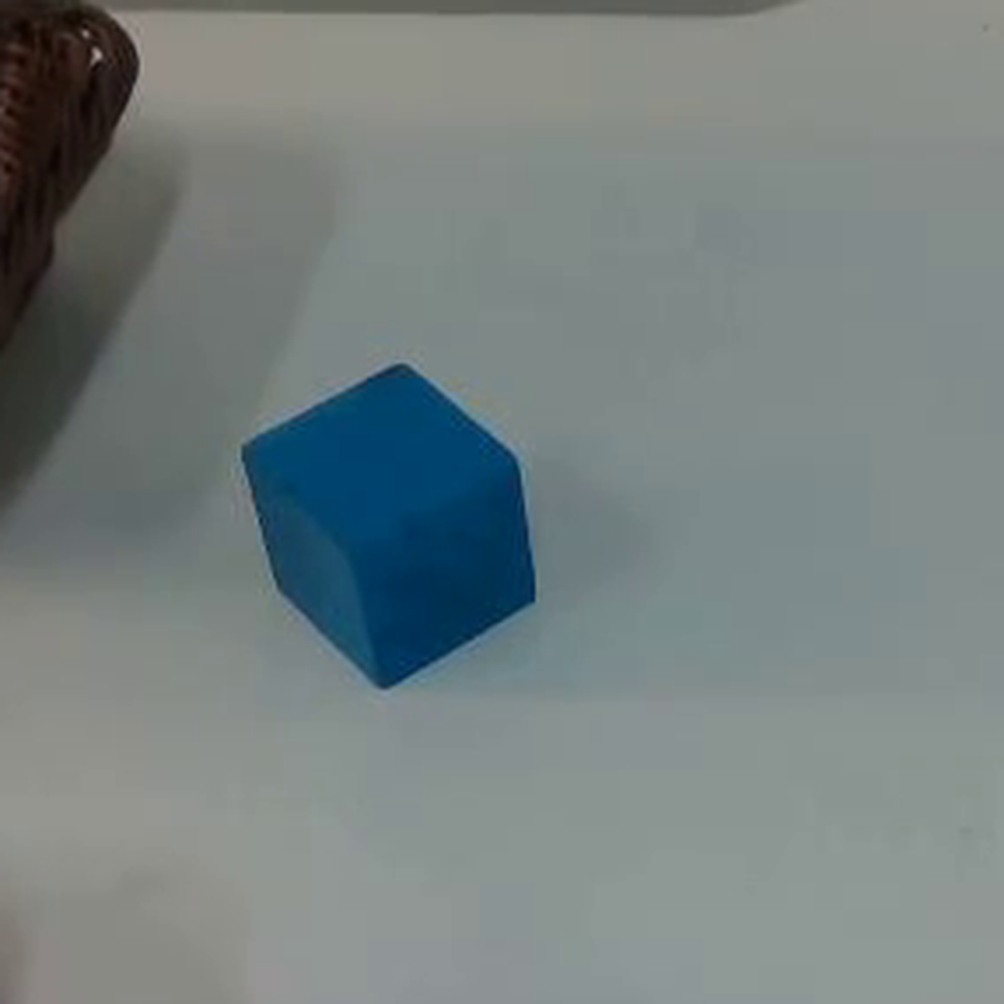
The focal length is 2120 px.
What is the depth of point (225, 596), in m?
0.55
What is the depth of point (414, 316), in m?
0.62
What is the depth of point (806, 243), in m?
0.63
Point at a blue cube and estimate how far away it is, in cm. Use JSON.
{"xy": [386, 502], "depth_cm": 49.9}
